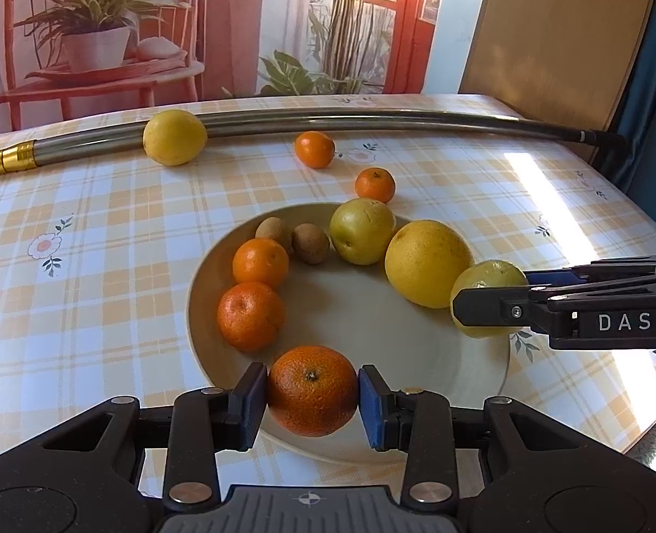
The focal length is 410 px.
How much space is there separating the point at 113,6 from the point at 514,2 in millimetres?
749

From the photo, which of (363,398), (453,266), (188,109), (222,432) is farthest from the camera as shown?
(188,109)

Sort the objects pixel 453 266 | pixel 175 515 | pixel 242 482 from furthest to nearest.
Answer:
pixel 453 266, pixel 242 482, pixel 175 515

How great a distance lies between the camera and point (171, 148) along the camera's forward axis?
34.2 centimetres

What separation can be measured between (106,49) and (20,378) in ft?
2.290

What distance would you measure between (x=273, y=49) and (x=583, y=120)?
0.636 m

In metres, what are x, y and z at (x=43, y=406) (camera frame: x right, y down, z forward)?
(-0.162, 0.080, 0.183)

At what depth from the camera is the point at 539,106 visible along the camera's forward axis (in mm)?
686

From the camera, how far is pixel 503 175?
0.447 metres

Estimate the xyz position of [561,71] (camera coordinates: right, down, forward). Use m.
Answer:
(0.449, -0.373, 0.622)

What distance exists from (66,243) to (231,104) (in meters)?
0.311

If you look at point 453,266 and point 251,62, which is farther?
point 251,62

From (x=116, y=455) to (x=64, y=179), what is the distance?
1.210 ft

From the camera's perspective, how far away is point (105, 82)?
671mm

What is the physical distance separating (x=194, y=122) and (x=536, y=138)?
506 millimetres

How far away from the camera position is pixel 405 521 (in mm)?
53

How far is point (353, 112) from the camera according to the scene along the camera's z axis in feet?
1.485

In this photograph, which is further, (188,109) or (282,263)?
(188,109)

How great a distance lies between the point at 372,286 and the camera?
280 mm

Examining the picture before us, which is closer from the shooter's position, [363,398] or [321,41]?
[363,398]

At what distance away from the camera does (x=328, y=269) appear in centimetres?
28.5

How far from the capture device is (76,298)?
242 millimetres

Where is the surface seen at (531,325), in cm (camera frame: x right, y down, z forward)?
(9.0, 2.6, 16.4)
